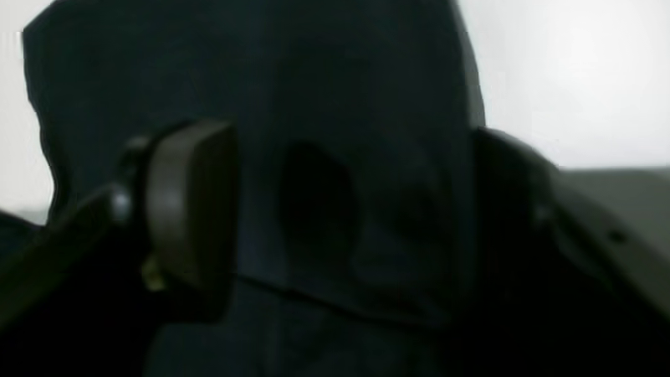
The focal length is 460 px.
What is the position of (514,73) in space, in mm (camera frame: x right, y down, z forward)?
(43, -27, 108)

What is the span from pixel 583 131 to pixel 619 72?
0.014 metres

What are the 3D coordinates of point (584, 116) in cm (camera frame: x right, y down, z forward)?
(5.6, -1.6, 10.2)

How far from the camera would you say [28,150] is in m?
0.215

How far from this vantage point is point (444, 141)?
0.105m

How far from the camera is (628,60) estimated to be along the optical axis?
0.097 m

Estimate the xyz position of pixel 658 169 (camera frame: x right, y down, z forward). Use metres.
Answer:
(0.069, -0.004, 0.096)

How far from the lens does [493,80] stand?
0.107 metres

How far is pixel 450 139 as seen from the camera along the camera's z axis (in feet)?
0.344

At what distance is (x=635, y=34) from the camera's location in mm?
96

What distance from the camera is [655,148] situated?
9.6cm

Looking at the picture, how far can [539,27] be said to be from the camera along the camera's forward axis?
4.12 inches

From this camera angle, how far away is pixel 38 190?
21.0 cm
